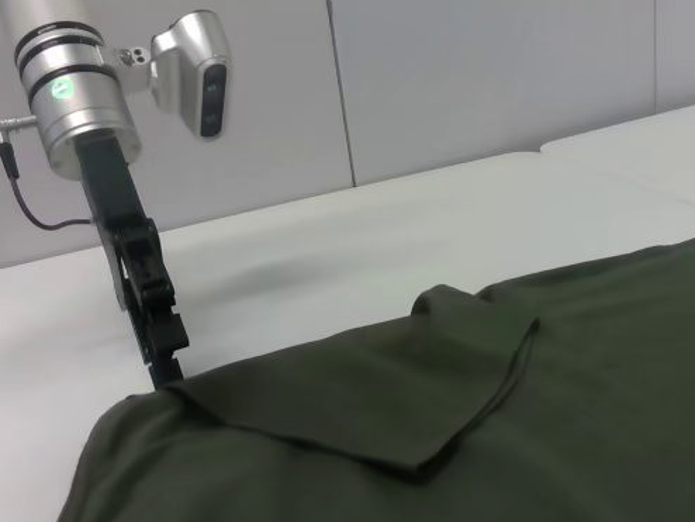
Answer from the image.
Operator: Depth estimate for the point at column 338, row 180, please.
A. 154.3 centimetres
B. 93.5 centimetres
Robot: B. 93.5 centimetres
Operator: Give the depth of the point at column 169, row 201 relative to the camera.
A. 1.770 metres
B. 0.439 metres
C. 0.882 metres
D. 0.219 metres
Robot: C. 0.882 metres
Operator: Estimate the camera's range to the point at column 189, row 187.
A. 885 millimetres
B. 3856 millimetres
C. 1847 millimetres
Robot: A. 885 millimetres
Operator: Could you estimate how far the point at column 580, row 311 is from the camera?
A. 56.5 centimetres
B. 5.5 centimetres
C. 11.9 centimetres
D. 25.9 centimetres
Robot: A. 56.5 centimetres
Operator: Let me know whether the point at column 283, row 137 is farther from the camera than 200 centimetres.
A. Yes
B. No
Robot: B. No
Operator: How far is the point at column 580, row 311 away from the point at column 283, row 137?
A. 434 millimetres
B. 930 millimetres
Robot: A. 434 millimetres
